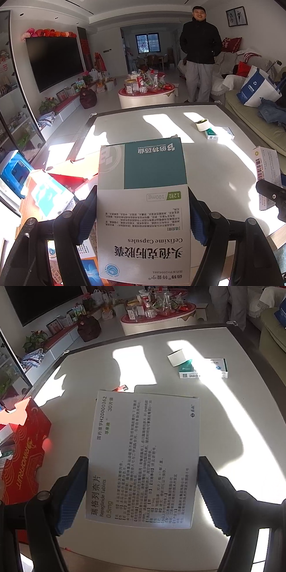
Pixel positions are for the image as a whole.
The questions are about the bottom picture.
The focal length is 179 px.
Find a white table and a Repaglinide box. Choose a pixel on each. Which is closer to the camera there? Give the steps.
White table: at (245, 419), depth ≈ 26.9 cm
Repaglinide box: at (143, 460), depth ≈ 10.5 cm
Comparison: 10.5 < 26.9
Answer: Repaglinide box
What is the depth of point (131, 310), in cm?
139.1
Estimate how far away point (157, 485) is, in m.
0.10
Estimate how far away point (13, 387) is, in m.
1.52
